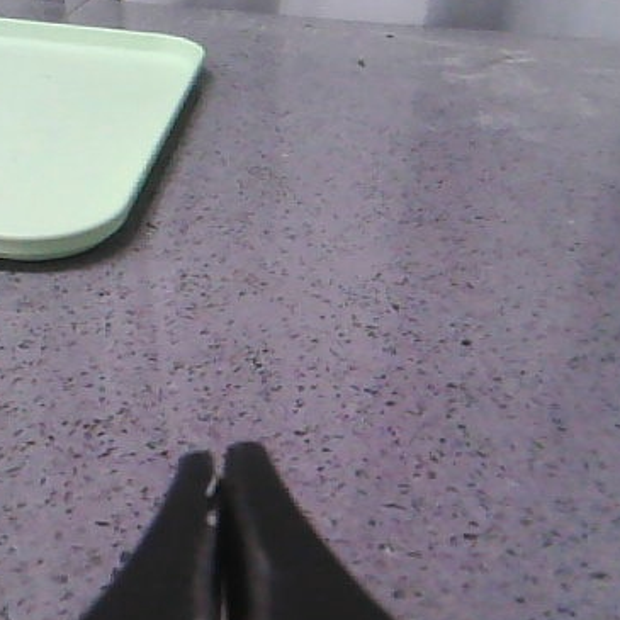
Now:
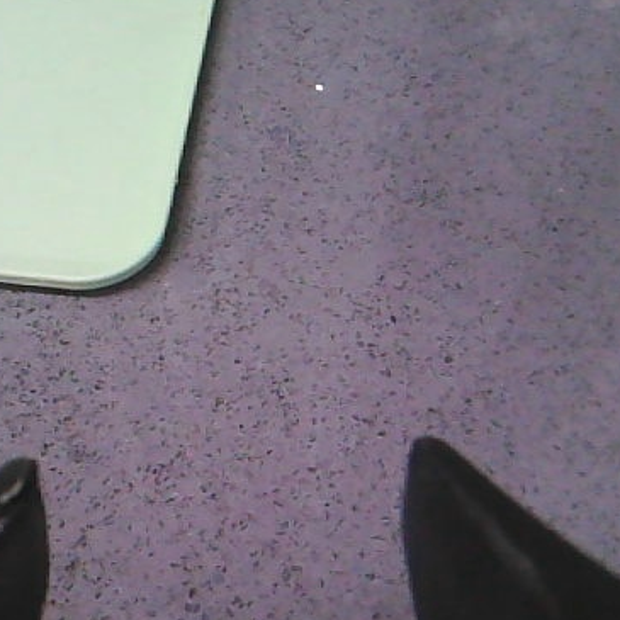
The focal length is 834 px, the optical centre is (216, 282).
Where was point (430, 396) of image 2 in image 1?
[448, 373]
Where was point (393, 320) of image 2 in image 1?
[395, 308]
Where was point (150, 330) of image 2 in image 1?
[97, 302]
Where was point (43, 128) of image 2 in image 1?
[0, 150]
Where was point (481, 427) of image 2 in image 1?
[517, 403]
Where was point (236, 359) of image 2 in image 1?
[203, 330]
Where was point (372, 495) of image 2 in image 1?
[382, 461]
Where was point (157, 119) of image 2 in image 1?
[126, 151]
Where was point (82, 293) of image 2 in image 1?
[18, 265]
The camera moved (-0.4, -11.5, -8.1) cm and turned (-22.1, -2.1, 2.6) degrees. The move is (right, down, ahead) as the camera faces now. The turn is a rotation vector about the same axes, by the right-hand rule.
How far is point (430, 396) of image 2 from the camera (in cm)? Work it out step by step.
In image 1: (448, 373)
Lens distortion: small
With the camera's turn undone = (448, 373) rotated by (22.1, 2.1, -2.6) degrees = (487, 32)
Disparity in y = 32 − 396 = -364 px
Pixels from centre = 32 − 282 = -250 px
Depth = (focal length × move down − pixels from centre × move ahead) / disparity = (834 × (-11.5) − (-250) × (-8.1)) / (-364) = (-9591 − 2025) / (-364) = -11616 / (-364) = 31.9 cm
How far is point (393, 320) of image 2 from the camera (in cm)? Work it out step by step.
In image 1: (395, 308)
Lens distortion: small
With the camera's turn undone = (395, 308) rotated by (22.1, 2.1, -2.6) degrees = (434, -38)
Disparity in y = -38 − 320 = -358 px
Pixels from centre = -38 − 282 = -320 px
Depth = (focal length × move down − pixels from centre × move ahead) / disparity = (834 × (-11.5) − (-320) × (-8.1)) / (-358) = (-9591 − 2592) / (-358) = -12183 / (-358) = 34.0 cm
